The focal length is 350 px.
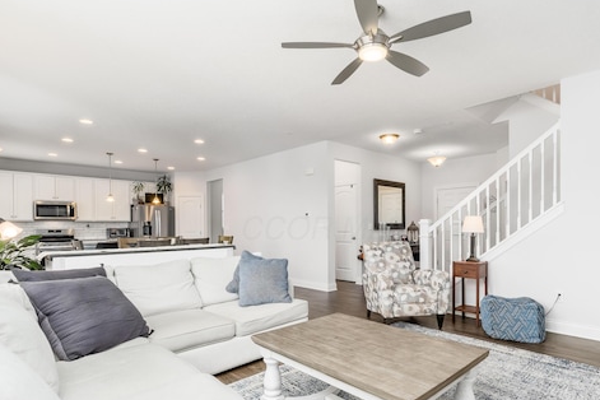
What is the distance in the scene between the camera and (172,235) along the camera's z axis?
9.06m

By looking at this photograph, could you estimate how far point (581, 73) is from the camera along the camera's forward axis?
3375mm

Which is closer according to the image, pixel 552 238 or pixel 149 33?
pixel 149 33

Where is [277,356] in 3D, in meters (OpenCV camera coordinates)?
(-0.13, 0.92, 1.99)

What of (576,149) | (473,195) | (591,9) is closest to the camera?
(591,9)

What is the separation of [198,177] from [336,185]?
4008 millimetres

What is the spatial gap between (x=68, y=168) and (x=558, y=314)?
9.41 m

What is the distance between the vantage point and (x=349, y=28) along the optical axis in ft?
8.90

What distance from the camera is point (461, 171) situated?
7605mm

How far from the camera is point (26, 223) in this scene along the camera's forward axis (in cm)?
763

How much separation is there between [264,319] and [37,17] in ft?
8.93

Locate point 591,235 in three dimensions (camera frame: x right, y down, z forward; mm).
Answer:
(2883, 349, 3228)

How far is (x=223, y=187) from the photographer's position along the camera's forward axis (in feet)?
27.8

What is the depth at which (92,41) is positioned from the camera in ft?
9.74

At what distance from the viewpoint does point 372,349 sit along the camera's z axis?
1.86m

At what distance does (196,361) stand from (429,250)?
3349 mm

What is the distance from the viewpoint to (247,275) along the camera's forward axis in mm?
3191

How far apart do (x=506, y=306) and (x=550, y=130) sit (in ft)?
6.40

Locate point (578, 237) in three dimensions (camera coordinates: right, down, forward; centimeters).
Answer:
(281, 38, 330)

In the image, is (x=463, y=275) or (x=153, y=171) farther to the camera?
(x=153, y=171)

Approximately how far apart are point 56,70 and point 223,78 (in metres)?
1.50

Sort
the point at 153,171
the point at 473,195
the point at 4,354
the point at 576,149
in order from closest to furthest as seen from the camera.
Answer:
1. the point at 4,354
2. the point at 576,149
3. the point at 473,195
4. the point at 153,171

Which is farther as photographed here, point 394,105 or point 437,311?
point 394,105
